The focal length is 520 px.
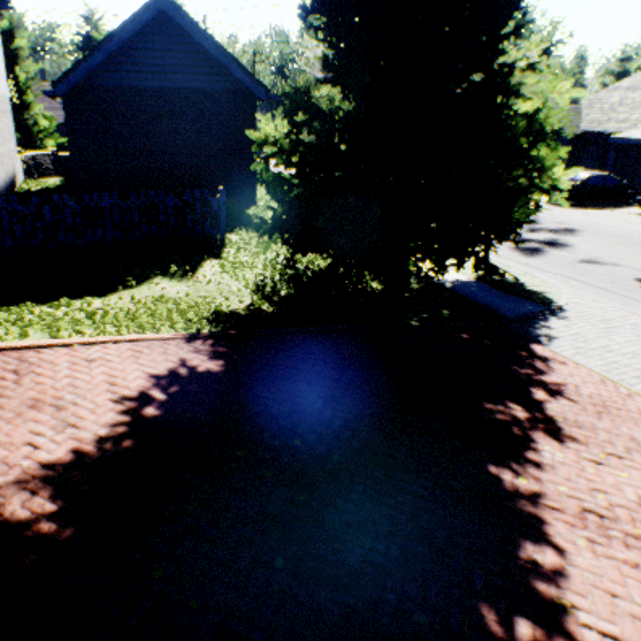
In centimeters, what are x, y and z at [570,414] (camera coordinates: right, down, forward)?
(362, 135, 802)

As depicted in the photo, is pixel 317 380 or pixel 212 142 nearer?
pixel 317 380

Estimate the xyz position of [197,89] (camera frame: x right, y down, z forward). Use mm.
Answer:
(-3431, -6394, 13686)

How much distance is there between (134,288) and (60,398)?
457cm

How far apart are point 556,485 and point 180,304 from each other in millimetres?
7154

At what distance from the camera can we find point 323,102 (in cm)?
2684

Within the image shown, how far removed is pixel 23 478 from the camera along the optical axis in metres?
4.85

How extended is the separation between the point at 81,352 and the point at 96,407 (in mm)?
1681

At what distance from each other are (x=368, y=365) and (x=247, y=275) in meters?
4.32

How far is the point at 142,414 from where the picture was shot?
20.3 ft

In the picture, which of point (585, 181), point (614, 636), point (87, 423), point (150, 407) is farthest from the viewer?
point (585, 181)

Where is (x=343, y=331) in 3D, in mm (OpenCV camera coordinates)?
(380, 193, 9889)

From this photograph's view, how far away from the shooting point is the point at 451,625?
13.6ft

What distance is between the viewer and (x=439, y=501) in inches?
218

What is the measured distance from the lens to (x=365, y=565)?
4.55 metres

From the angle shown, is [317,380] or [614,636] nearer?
[614,636]

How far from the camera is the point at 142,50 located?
12.8 meters

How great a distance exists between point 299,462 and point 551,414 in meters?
4.17

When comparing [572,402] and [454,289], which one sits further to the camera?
[454,289]

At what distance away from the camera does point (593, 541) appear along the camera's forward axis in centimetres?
538

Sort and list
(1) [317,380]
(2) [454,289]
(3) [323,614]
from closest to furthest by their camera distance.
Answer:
(3) [323,614]
(1) [317,380]
(2) [454,289]

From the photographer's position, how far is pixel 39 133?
34814 mm

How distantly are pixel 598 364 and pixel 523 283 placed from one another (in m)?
4.67
